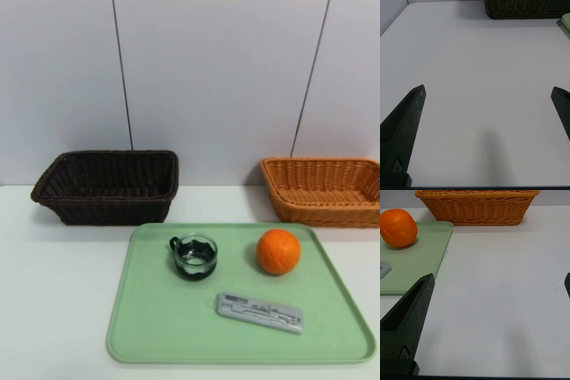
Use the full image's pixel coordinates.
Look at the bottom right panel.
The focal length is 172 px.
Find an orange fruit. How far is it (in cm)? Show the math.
Position in the image: (397, 228)
Endpoints: (381, 236), (413, 220)
Apparent size = sqrt((413 - 381)**2 + (236 - 220)**2) = 36 px
True size ~ 7.1 cm
Distance from the camera = focal length * true size / apparent size = 172 * 7.1 / 36 = 33.9 cm
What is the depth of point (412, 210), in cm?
56.3
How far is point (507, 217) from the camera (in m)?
0.431
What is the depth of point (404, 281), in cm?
28.7
